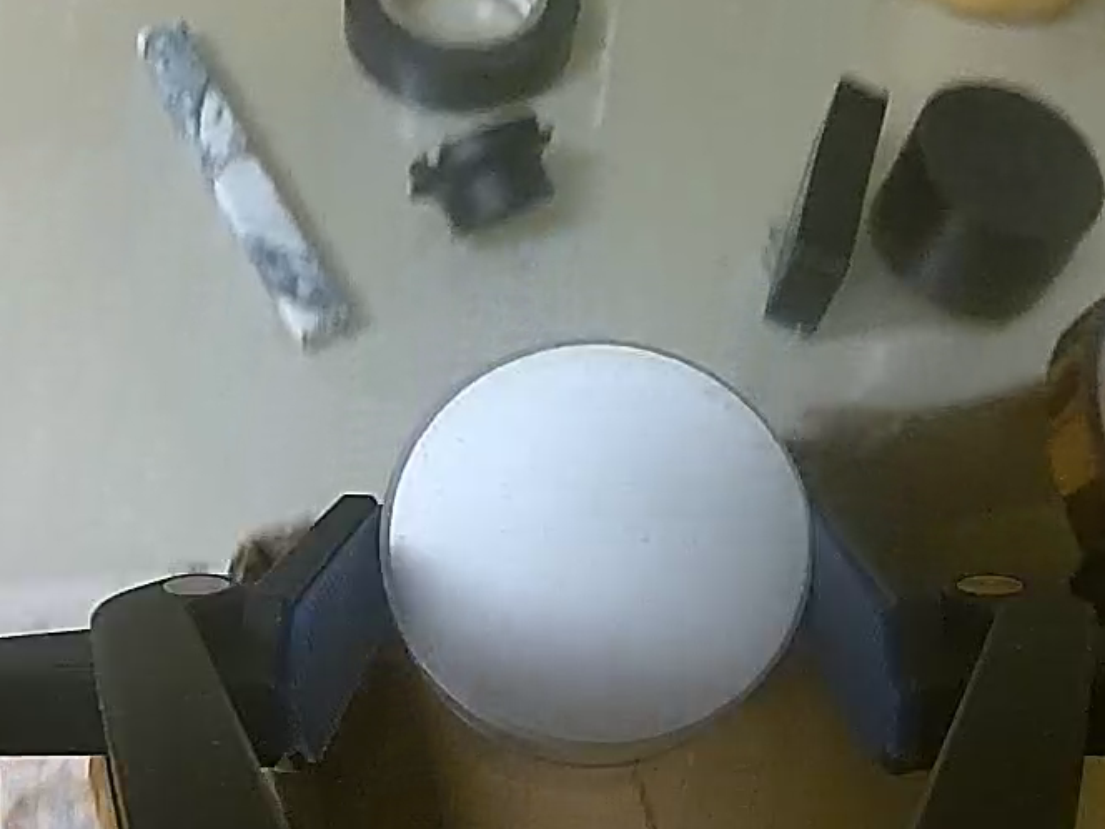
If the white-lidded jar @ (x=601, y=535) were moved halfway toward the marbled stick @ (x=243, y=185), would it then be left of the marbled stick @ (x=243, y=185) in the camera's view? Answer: no
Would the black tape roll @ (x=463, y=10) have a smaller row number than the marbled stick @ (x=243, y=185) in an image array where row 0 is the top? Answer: yes
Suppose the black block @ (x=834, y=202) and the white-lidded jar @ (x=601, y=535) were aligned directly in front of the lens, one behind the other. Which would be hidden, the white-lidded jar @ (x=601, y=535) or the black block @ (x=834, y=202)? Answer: the black block
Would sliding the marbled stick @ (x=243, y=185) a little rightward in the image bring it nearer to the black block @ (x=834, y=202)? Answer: yes
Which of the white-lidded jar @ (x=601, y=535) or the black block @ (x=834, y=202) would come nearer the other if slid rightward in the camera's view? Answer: the white-lidded jar
